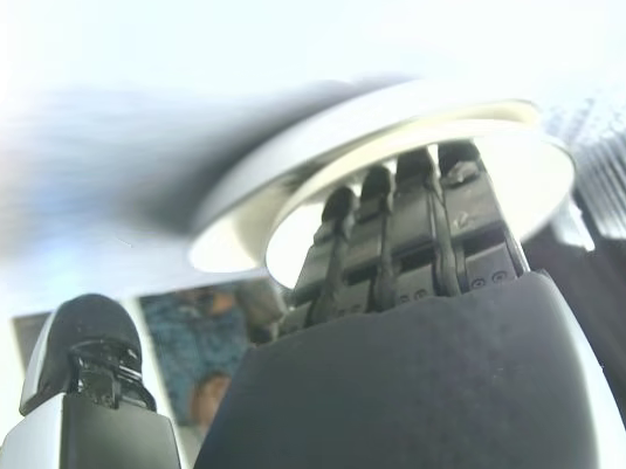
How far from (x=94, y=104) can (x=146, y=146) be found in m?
0.029

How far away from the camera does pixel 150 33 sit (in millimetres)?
98

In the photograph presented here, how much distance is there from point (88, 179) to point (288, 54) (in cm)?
8.7

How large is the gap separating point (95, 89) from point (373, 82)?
0.098 meters

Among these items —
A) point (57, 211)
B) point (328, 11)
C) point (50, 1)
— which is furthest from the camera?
point (57, 211)

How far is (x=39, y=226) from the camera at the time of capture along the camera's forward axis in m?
0.167

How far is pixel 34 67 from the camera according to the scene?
0.095 m

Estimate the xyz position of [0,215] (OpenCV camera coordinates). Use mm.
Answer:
(-117, -7, 149)

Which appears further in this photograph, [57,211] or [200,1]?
[57,211]

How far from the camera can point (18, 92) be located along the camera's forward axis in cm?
10.0

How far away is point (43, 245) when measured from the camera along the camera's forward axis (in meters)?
0.184

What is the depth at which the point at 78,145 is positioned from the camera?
0.128 meters

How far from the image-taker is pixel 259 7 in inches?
4.03

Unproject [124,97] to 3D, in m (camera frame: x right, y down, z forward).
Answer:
(-0.054, -0.039, 0.115)

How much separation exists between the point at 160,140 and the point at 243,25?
5.5 cm

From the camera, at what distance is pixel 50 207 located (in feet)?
0.513

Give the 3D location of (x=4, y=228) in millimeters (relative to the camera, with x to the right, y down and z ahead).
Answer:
(-123, -2, 158)

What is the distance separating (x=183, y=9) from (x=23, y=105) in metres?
0.050

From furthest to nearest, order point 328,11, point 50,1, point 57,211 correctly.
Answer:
point 57,211 > point 328,11 > point 50,1

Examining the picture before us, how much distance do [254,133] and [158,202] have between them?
2.43 inches

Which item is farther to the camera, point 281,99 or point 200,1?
point 281,99

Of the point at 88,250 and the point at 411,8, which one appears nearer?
the point at 411,8

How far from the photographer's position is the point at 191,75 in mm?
117
